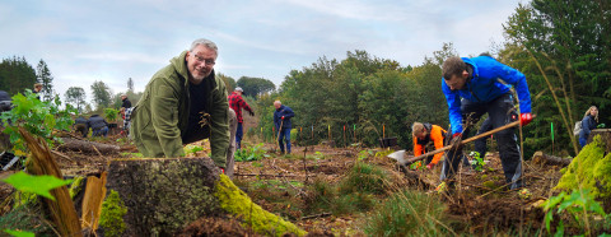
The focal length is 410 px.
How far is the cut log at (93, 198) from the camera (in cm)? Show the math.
Endpoints: (103, 171), (92, 232)
Real span ≈ 33.2 cm
Span in the image = √((103 - 92)² + (232 - 171)²) = 62 px
Distance = focal length × real span / span in the image = 410 × 33.2 / 62 = 219.5 cm
